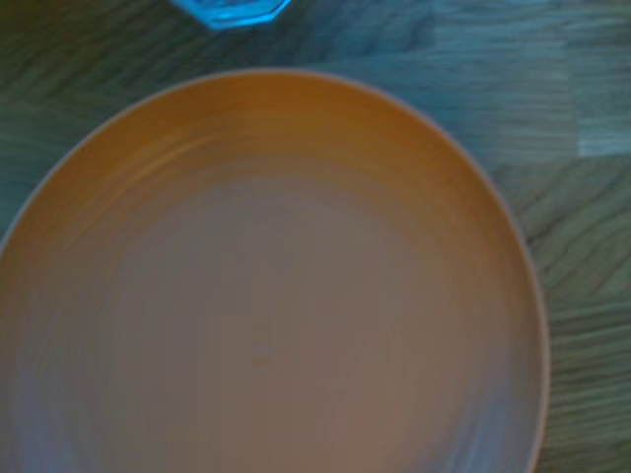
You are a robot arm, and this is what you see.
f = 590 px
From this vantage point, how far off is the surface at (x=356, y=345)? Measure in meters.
0.209m.
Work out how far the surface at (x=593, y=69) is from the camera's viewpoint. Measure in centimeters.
22.0cm.
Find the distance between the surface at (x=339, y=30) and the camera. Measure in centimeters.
22.4cm.
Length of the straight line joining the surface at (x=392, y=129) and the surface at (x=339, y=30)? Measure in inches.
1.8in.
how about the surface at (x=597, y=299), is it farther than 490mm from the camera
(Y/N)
N.
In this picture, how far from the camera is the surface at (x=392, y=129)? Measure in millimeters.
210mm.
